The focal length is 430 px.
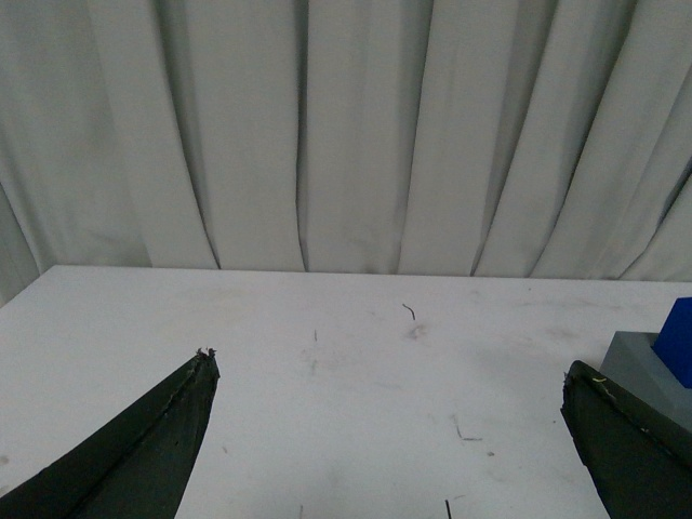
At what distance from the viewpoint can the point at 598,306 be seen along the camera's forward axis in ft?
1.91

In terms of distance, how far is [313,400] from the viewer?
0.43 meters

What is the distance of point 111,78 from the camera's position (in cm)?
45.0

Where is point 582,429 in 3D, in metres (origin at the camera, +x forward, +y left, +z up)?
(0.091, -0.050, -0.035)

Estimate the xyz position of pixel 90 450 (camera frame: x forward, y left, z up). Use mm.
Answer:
(68, 40, -29)

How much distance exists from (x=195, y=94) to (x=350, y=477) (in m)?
0.42

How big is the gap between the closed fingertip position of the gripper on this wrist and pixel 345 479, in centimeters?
29.9

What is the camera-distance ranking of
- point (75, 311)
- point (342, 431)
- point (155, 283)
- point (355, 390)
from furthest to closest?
point (155, 283) > point (75, 311) > point (355, 390) > point (342, 431)

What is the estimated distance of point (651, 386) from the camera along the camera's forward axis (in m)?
0.37

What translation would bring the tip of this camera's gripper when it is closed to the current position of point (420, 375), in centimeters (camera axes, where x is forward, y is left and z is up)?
(36.0, -7.1, -9.6)

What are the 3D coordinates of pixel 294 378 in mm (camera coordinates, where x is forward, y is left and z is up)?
(451, 53, -118)

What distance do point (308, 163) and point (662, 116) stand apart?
395mm

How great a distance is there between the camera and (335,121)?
47.9 cm

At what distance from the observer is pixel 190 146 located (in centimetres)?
50.8

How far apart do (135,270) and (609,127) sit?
24.83 inches

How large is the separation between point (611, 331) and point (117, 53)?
644 mm

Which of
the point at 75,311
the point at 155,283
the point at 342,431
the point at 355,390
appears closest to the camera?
the point at 342,431

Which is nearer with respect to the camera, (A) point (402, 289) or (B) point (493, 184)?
(B) point (493, 184)

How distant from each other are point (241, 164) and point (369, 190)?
0.513ft

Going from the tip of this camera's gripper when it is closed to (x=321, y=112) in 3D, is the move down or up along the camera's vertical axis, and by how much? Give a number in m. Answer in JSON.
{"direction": "up", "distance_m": 0.189}

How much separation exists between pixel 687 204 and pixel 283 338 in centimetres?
53.6

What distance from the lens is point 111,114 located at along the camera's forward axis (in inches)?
18.82

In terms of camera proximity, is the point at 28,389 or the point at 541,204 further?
the point at 541,204

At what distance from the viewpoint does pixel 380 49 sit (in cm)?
43.3

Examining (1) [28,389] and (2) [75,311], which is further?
(2) [75,311]

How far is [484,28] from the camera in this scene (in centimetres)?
42.2

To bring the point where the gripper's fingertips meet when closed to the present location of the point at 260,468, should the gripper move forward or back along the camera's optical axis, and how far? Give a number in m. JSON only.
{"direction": "forward", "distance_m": 0.259}
